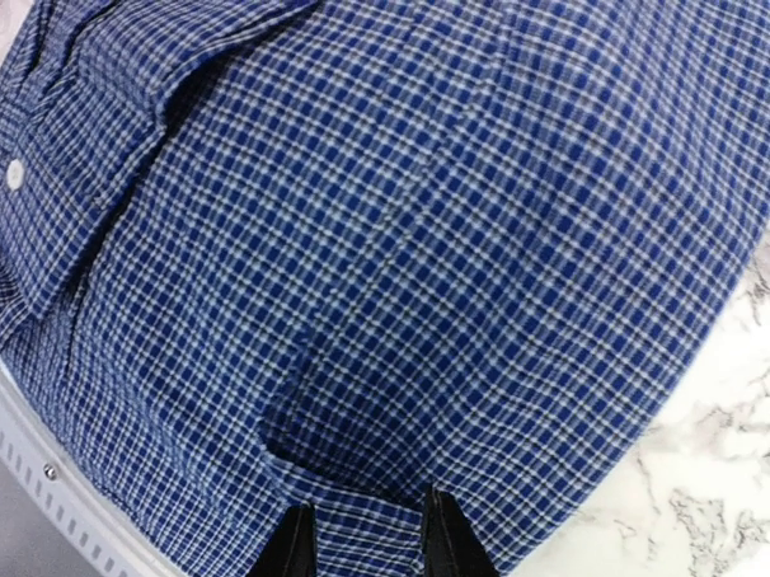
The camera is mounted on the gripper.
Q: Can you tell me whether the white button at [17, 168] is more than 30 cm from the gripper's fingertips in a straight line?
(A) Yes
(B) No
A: B
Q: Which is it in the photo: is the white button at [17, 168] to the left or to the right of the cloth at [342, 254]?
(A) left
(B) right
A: A
